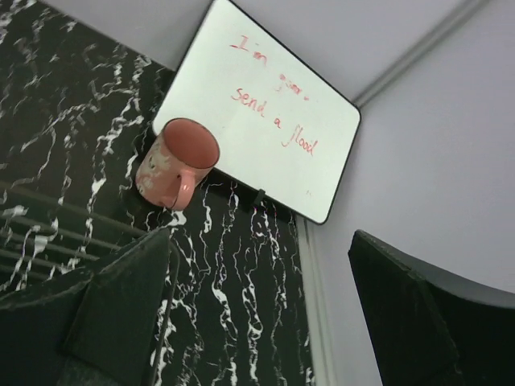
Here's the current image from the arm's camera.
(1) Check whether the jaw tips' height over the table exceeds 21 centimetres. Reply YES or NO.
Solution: YES.
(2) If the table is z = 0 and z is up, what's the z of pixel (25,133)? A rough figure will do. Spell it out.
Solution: Zero centimetres.
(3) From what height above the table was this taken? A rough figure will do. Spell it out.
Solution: Forty-two centimetres.
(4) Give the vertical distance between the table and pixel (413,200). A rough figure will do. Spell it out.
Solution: Twenty-one centimetres.
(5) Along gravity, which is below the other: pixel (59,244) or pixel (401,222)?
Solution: Pixel (59,244).
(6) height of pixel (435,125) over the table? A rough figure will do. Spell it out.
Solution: Thirty centimetres.
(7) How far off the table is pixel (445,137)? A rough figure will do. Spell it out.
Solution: Thirty centimetres.
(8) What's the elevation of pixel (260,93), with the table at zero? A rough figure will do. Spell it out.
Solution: Twelve centimetres.
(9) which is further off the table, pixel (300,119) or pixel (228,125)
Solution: Pixel (300,119).
